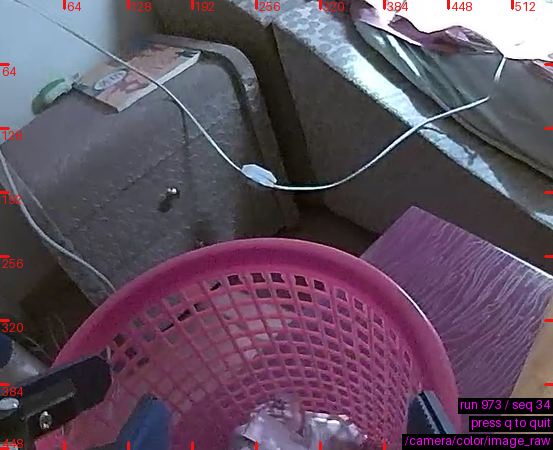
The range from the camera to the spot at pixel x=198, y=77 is 78.8 cm.
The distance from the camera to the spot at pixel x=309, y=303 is 25.5 cm.
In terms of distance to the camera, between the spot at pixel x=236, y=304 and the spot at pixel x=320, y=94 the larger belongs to the spot at pixel x=320, y=94.
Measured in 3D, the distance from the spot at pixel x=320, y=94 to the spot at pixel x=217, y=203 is 27.3 cm.
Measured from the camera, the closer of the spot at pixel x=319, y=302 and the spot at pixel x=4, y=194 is the spot at pixel x=319, y=302.
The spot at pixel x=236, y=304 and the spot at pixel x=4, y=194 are 87.9 cm apart.
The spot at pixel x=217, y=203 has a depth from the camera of 88.3 cm.
